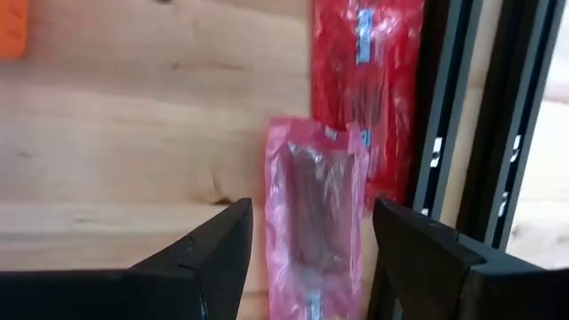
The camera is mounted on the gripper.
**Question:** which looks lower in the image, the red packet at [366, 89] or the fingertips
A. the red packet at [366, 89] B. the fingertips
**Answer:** B

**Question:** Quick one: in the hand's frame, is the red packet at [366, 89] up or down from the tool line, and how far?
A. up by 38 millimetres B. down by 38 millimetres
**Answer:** A

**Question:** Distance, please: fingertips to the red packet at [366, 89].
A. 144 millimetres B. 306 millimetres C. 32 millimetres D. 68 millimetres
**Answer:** D

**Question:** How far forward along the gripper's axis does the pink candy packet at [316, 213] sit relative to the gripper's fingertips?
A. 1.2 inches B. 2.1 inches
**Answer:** A

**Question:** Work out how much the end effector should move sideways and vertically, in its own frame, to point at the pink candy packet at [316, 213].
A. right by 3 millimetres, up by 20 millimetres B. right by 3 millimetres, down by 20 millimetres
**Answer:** B

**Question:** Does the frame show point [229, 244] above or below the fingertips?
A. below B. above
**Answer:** A

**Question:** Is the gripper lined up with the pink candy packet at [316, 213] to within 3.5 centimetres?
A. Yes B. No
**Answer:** A

